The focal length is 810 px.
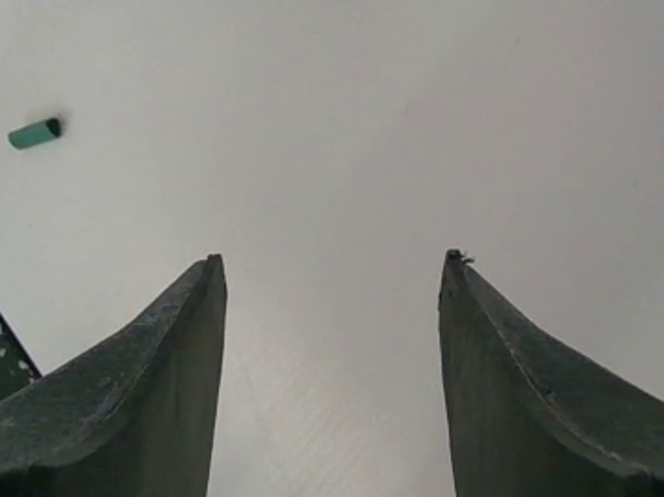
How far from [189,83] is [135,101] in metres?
0.04

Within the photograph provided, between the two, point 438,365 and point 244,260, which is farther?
point 244,260

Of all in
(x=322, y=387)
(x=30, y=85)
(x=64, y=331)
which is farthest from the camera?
(x=30, y=85)

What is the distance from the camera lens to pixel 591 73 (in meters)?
0.33

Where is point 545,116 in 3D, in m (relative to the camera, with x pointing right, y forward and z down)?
(0.090, 0.337, -0.056)

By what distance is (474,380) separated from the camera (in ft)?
0.36

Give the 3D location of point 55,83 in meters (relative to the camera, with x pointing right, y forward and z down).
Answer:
(-0.162, 0.468, -0.097)

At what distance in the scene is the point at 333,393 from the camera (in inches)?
14.28

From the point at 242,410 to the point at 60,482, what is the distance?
12.83 inches

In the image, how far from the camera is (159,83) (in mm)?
433

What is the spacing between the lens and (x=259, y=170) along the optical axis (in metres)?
0.40

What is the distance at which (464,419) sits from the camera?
0.12 m

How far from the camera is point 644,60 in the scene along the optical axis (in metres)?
0.32

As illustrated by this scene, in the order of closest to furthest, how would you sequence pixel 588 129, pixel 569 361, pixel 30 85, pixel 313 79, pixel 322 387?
pixel 569 361 < pixel 588 129 < pixel 322 387 < pixel 313 79 < pixel 30 85

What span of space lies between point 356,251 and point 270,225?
48mm

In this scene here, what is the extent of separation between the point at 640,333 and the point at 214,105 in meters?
0.23

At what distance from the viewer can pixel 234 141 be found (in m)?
0.41

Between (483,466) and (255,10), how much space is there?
0.35 m

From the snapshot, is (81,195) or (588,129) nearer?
(588,129)

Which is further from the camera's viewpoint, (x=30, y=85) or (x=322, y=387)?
(x=30, y=85)

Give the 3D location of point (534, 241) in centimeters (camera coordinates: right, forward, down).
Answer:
(8.3, 33.2, -0.3)

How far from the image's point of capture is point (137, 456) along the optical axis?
0.09 metres
